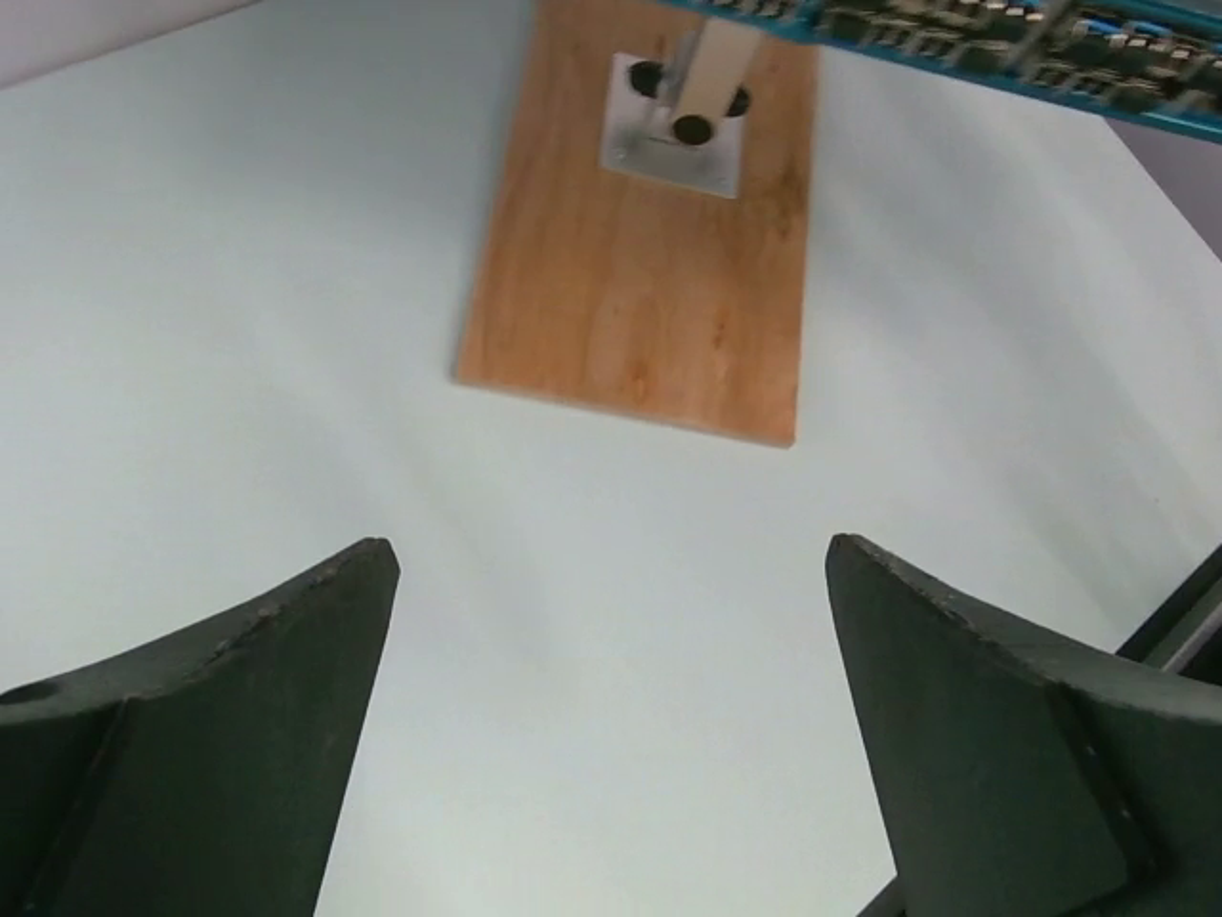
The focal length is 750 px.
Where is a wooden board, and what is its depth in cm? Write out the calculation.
Location: (638, 297)
Edge pixels: (502, 181), (804, 240)
Span in pixels = √((804 − 502)² + (240 − 181)²) = 308 px
Real span ≈ 21.1 cm
Distance = focal length × real span ÷ span in pixels = 750 × 21.1 ÷ 308 = 51.4 cm
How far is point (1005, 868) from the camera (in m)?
0.08
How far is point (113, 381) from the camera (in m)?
0.41
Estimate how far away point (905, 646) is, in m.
0.11
